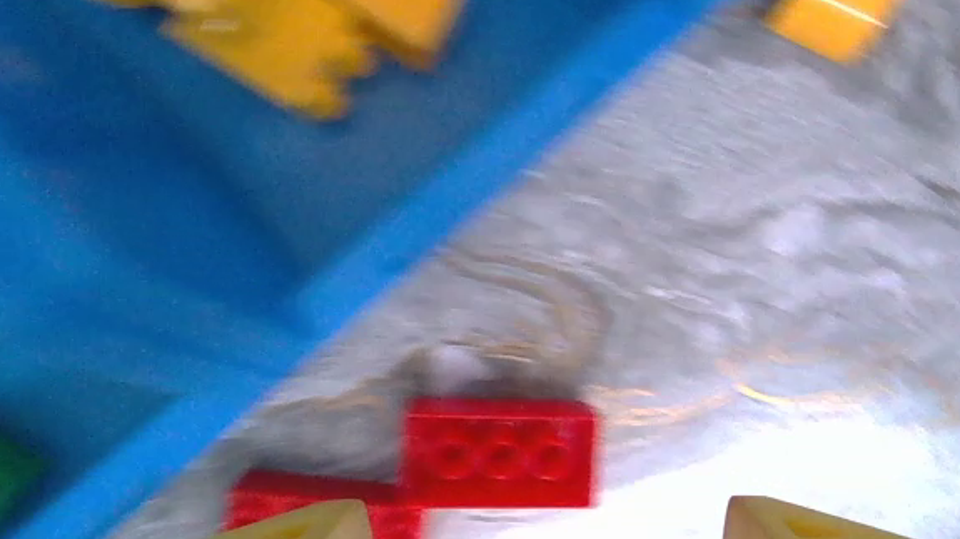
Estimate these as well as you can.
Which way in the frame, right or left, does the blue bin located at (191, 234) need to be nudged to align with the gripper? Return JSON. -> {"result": "right"}
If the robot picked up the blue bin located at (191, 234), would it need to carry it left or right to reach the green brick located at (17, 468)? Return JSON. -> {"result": "left"}
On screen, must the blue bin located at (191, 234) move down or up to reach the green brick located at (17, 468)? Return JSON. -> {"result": "down"}
